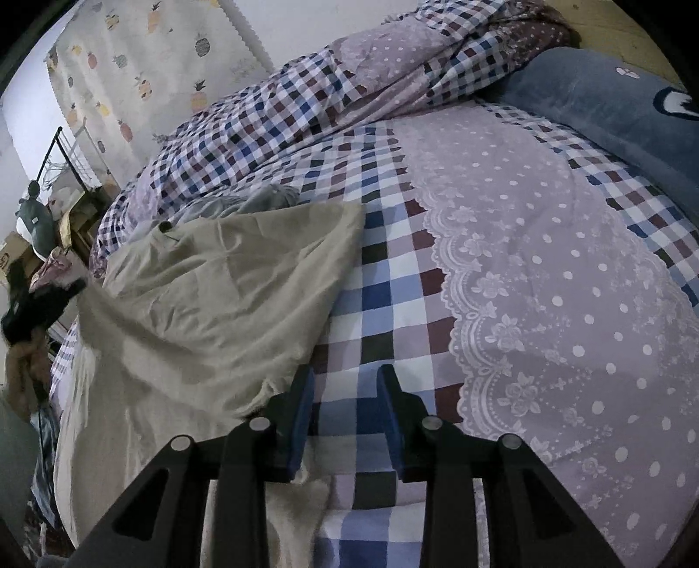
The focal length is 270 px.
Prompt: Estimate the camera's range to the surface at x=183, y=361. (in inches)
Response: I'd estimate 8.5in.

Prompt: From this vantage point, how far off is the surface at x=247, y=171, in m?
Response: 0.611m from the camera.

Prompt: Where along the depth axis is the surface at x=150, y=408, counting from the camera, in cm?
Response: That's 20.3cm.

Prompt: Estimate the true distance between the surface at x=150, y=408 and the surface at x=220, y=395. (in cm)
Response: approx 10.5cm

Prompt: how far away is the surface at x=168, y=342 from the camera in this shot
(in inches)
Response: Estimated at 9.0in.

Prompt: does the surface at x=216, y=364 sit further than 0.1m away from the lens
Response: Yes.

